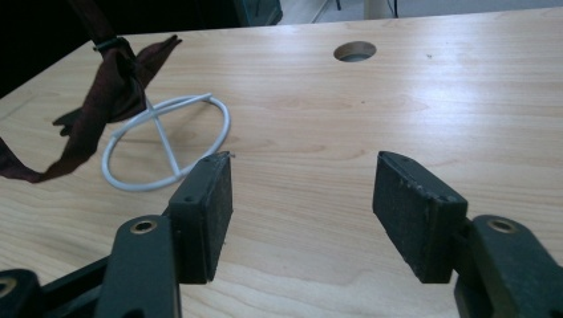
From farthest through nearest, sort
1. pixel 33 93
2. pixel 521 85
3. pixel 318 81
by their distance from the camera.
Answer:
pixel 33 93, pixel 318 81, pixel 521 85

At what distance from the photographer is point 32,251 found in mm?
234

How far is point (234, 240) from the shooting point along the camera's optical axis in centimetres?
20.2

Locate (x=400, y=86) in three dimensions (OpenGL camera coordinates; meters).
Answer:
(0.115, 0.069, -0.277)

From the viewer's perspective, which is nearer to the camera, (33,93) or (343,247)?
(343,247)

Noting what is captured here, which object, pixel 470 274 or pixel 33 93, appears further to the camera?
pixel 33 93

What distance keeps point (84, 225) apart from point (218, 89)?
197mm

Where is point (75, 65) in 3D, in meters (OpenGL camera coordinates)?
(-0.365, 0.165, -0.507)

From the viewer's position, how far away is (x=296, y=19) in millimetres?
2091

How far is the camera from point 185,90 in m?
0.361

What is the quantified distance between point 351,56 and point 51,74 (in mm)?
509

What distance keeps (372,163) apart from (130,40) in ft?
1.717

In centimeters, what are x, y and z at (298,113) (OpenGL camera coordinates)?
(1.7, 4.4, -28.3)

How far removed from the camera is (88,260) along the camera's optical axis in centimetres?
21.7

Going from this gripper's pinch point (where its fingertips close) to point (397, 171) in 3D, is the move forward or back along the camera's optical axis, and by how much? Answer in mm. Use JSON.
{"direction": "back", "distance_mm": 25}

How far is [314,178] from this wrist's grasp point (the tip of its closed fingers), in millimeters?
113

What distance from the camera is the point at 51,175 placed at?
0.517 feet

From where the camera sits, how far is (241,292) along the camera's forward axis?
17.8 centimetres

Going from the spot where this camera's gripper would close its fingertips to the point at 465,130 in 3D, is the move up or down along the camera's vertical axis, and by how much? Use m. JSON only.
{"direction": "up", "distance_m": 0.029}

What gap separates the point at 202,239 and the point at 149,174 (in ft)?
0.727

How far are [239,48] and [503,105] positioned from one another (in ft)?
1.053

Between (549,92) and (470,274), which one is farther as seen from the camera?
(549,92)

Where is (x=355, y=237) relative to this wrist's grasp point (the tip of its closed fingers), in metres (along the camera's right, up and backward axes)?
(0.039, -0.044, -0.073)

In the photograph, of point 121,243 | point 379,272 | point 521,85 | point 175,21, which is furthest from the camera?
point 175,21

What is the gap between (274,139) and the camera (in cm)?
26.4

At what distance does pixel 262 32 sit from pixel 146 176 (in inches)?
11.22

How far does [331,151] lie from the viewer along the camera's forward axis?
239mm
